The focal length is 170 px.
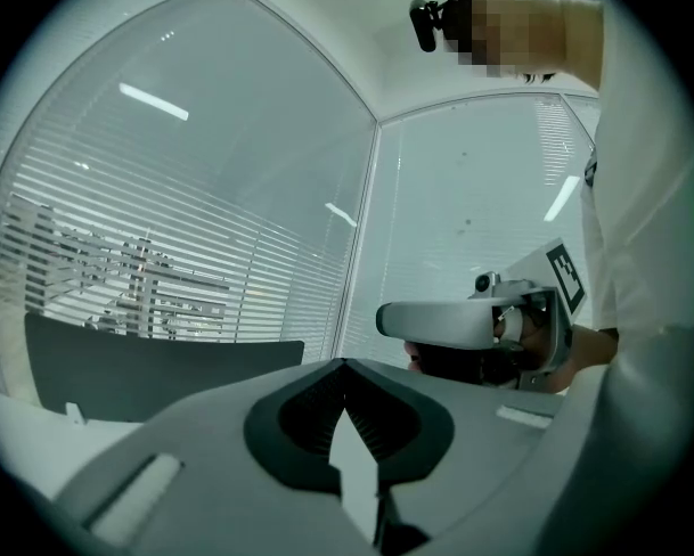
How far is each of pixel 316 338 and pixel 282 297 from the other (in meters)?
0.255

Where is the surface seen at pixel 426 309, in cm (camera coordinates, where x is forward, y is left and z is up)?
(8.3, -4.1, -1.6)

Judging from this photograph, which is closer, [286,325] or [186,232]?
[186,232]

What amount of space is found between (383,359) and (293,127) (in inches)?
37.56

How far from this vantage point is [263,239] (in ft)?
1.587

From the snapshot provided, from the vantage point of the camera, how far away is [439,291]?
57.6cm

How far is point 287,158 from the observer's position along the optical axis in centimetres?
50.2

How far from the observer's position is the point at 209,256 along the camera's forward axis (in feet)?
1.197

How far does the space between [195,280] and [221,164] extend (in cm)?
31.3

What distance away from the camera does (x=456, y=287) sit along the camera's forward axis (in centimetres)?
54.3

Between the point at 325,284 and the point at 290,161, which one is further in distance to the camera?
the point at 325,284

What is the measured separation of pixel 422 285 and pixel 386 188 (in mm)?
526

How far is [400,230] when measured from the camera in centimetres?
71.7

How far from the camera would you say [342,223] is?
2.492 feet

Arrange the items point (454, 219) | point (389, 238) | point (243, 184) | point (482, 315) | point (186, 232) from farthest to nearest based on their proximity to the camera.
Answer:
point (389, 238)
point (454, 219)
point (243, 184)
point (186, 232)
point (482, 315)

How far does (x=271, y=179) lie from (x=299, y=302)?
0.432 m

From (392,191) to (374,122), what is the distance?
60.8cm

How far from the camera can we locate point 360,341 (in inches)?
28.49

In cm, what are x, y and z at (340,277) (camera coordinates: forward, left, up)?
(78.1, 3.1, 0.3)

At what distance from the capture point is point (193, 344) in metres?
0.308

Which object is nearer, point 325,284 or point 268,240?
point 268,240

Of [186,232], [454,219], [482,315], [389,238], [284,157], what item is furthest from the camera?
[389,238]

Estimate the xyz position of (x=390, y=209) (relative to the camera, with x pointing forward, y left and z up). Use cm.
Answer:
(77.0, -20.6, 32.8)
